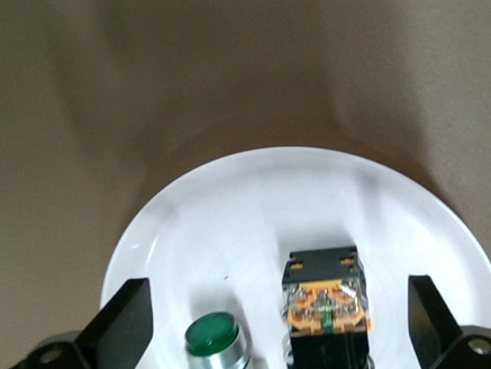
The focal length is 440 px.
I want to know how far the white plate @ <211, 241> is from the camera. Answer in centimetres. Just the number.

20.3

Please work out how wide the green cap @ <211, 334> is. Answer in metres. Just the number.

0.023

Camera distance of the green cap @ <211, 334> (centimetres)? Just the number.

19.2

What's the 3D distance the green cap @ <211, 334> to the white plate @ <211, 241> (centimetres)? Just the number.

4.0

